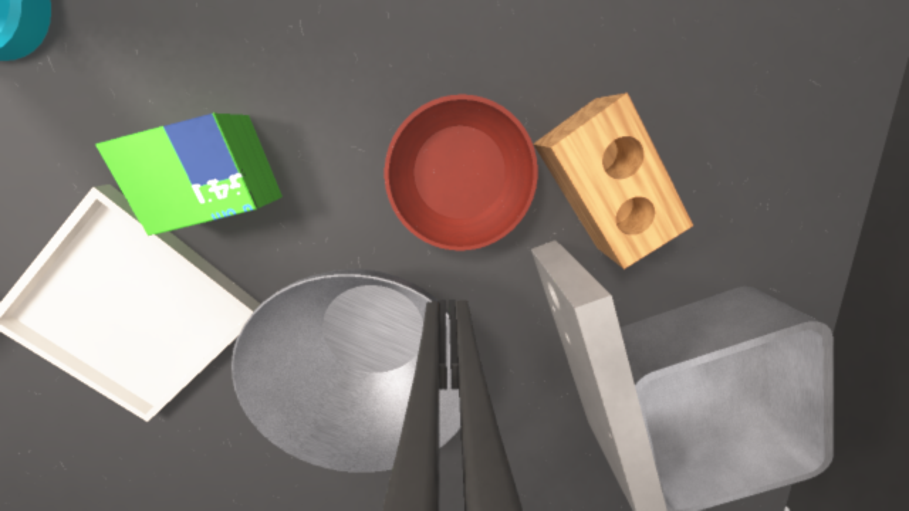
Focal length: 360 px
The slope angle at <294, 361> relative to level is 55 degrees.
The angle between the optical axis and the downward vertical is 20 degrees.
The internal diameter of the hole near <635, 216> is 3 centimeters.
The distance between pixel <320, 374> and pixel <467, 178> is 21 centimeters.
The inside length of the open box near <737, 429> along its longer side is 16 centimeters.
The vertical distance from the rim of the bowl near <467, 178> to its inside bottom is 2 centimeters.
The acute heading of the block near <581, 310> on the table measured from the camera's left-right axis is 69 degrees.
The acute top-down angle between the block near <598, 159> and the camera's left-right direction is 54 degrees.
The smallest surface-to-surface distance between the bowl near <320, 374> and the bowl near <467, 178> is 3 centimeters.
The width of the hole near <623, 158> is 3 centimeters.
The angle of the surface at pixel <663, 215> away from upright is 90 degrees.
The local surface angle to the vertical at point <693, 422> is 90 degrees.
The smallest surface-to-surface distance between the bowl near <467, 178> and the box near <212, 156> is 8 centimeters.
